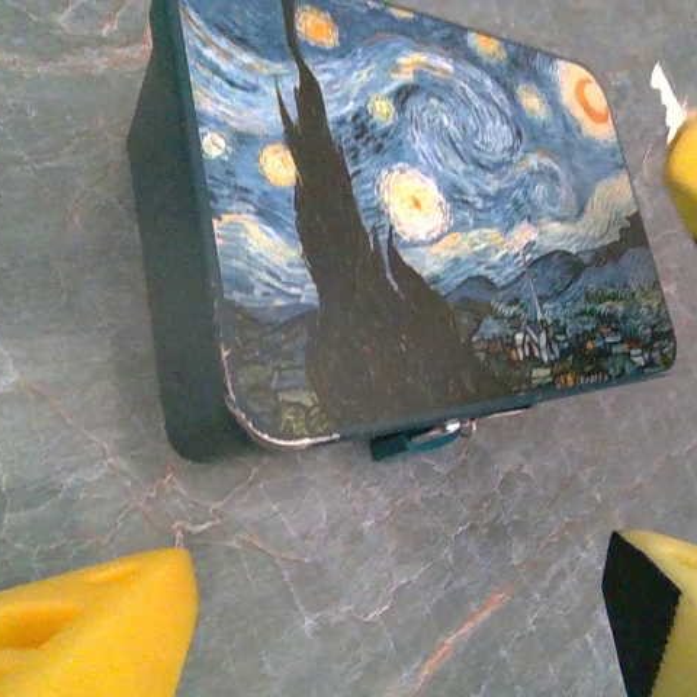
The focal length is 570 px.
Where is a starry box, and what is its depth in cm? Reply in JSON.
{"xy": [413, 217], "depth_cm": 15.9}
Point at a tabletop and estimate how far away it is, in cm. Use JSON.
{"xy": [34, 379], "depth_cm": 16.6}
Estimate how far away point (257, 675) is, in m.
0.178
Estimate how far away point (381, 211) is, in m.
0.153
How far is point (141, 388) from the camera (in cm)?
18.1
